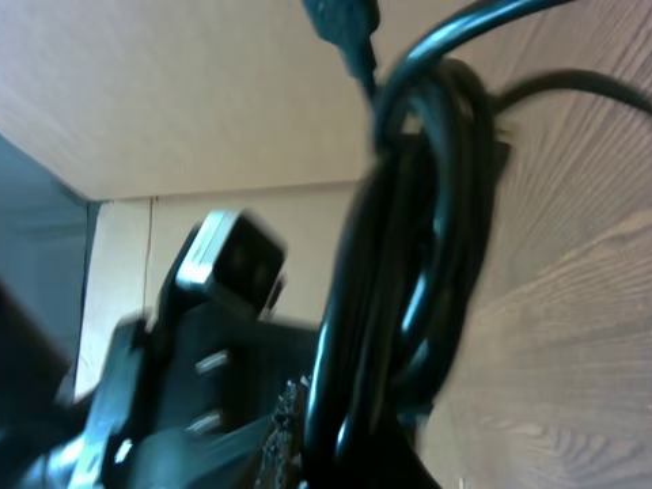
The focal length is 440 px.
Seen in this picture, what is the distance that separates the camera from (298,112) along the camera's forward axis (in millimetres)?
786

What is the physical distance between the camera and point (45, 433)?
197 millimetres

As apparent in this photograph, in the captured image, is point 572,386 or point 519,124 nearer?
point 572,386

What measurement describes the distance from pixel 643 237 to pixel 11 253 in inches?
133.95

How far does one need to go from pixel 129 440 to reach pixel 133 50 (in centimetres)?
64.2

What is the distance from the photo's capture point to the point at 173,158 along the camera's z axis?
3.072 ft

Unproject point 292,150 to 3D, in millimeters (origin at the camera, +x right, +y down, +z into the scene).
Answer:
(-67, -194, 908)

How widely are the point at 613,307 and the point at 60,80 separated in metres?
0.812

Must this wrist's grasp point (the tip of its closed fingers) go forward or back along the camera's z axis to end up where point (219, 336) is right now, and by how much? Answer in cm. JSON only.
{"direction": "forward", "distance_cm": 7.0}

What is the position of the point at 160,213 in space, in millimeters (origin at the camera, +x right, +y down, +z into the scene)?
(-410, -77, 1121)

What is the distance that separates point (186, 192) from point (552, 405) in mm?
905

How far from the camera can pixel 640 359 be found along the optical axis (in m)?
0.323

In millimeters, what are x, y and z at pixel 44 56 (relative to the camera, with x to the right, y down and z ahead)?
(-414, -277, 665)

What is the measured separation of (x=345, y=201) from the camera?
1103 millimetres

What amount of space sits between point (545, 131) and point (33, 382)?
441mm

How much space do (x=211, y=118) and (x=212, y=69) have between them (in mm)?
132

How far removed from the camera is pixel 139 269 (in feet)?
3.586

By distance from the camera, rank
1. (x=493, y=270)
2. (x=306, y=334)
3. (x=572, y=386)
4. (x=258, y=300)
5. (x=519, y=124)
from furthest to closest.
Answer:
(x=493, y=270)
(x=519, y=124)
(x=572, y=386)
(x=258, y=300)
(x=306, y=334)

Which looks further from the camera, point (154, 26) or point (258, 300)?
point (154, 26)

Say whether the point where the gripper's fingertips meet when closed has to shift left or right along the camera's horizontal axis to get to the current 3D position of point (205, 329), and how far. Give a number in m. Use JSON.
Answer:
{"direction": "left", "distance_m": 0.050}

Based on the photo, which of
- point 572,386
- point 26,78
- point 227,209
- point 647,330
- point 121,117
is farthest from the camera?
point 227,209

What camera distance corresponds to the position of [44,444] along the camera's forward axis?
0.642ft

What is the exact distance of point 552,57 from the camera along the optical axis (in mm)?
388

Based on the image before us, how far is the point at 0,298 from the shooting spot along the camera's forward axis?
0.200 m

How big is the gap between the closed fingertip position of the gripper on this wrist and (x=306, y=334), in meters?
0.064

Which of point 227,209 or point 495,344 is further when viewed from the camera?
point 227,209

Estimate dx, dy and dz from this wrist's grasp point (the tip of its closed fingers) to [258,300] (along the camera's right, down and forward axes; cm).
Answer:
(-4.0, -0.5, 13.6)
